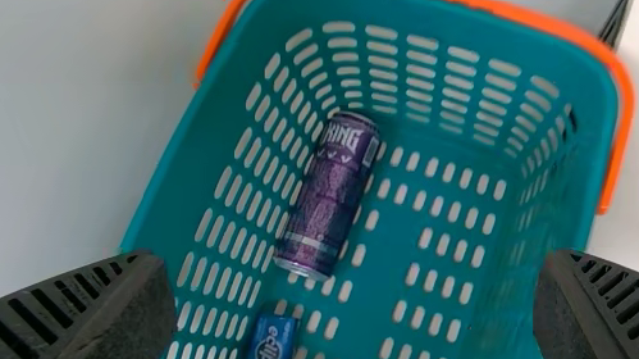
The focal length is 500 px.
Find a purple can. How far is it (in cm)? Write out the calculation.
Location: (316, 232)
Endpoints: (298, 274), (362, 115)
Apparent size = √((362 - 298)² + (274 - 115)²) = 171 px
True size ≈ 15.7 cm
Depth = focal length · true size / apparent size = 500 · 15.7 / 171 = 45.9 cm
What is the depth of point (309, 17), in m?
0.380
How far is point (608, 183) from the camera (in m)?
0.288
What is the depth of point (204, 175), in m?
0.341
